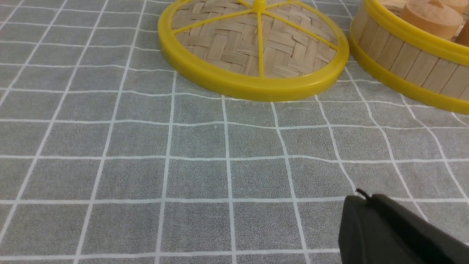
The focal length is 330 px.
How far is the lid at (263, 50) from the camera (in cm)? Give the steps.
Physical span ≈ 21.2 cm
Edges: (161, 50), (349, 50)
Span in pixels = 349 - 161 = 188 px
Distance = focal length * physical span / span in pixels = 330 * 21.2 / 188 = 37.2 cm
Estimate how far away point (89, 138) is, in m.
0.268
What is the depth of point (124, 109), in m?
0.296
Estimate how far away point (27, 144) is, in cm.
25.7
